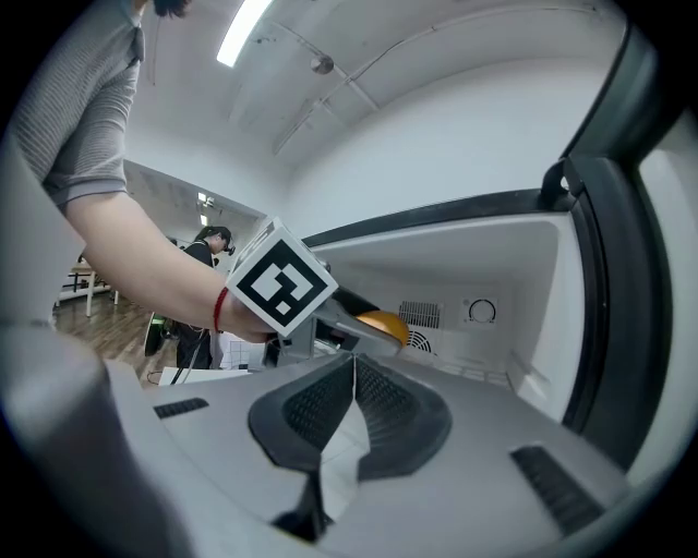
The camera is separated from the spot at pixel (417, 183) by 933 mm.
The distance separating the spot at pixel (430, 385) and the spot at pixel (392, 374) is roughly 20 mm.
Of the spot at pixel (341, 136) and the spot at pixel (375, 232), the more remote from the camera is the spot at pixel (341, 136).
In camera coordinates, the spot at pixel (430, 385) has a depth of 63 mm.
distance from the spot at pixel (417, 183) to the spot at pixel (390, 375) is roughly 1127 mm
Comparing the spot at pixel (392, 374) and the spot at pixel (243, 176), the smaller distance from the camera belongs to the spot at pixel (392, 374).
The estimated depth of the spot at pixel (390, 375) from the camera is 76 mm.
